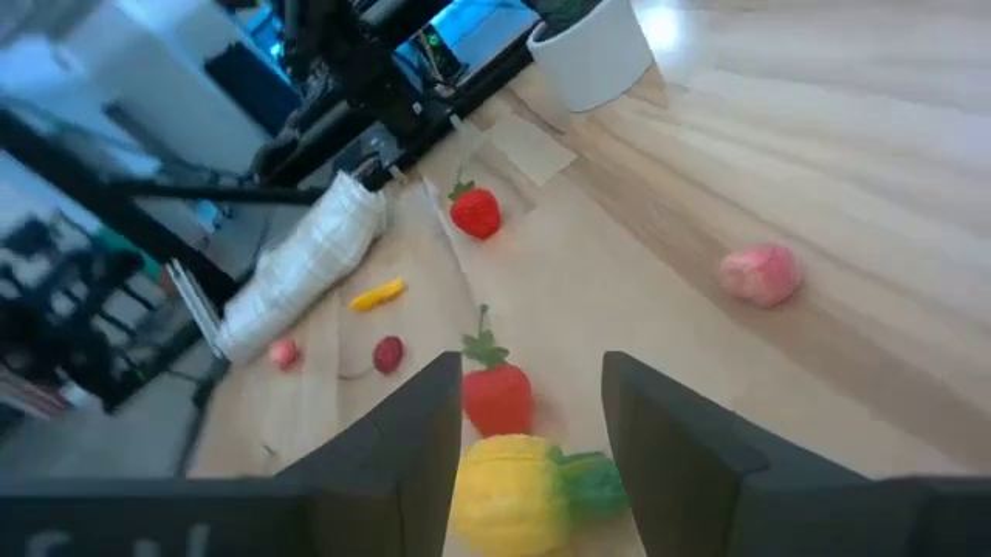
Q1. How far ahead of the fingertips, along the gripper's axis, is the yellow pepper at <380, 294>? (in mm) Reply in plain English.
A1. The yellow pepper at <380, 294> lies ahead of the gripper tips, along the gripper axis, by 336 mm.

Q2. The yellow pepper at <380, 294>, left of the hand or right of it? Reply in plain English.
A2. The lateral correction needed for the yellow pepper at <380, 294> is to the left.

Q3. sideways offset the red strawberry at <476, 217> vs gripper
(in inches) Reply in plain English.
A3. Compared with the fingertips, the red strawberry at <476, 217> sits off to the side by 0.9 in to the left.

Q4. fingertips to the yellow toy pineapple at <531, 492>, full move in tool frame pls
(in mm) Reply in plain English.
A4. The hand-frame displacement from the fingertips to the yellow toy pineapple at <531, 492> is 6 mm to the right, 91 mm down and 58 mm forward.

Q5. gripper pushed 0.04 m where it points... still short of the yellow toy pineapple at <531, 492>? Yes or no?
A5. Yes

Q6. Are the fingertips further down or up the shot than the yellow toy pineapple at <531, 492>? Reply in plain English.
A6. In the shot, the fingertips appear further up.

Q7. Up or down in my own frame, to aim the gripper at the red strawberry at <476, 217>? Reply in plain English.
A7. To aim directly at the red strawberry at <476, 217>, the end effector must shift, in its own frame, down.

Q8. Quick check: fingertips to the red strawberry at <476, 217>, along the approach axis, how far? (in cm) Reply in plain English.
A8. For the fingertips to be even with the red strawberry at <476, 217>, the arm must advance 31.8 cm.

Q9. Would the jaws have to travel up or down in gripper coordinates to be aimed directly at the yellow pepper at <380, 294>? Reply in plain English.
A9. For pointing at the yellow pepper at <380, 294>, the required vertical shift in the gripper's own frame is down.

